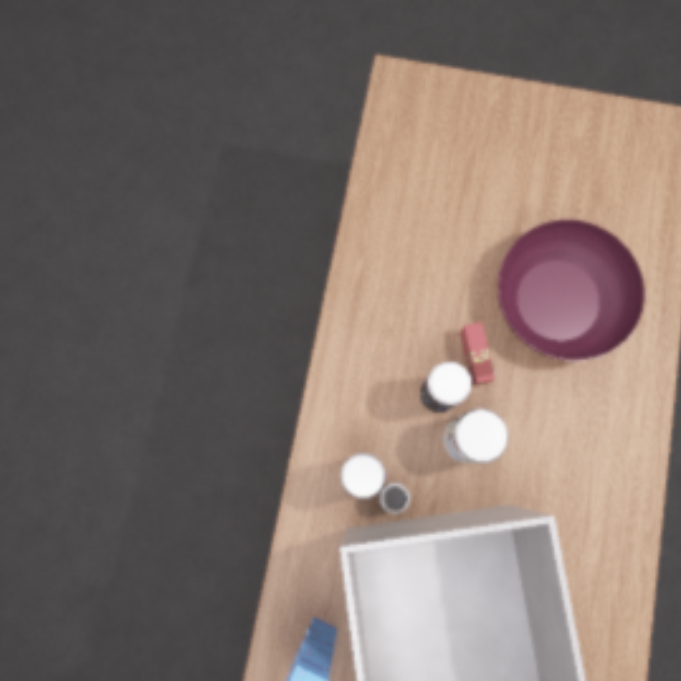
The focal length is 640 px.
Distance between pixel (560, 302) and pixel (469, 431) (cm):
27.5 cm
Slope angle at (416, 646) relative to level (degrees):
0°
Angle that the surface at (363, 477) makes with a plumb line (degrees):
90°
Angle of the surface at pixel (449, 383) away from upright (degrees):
89°
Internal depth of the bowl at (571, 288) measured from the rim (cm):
6.2 cm
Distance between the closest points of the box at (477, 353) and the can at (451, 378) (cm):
2.2 cm
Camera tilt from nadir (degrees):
11°
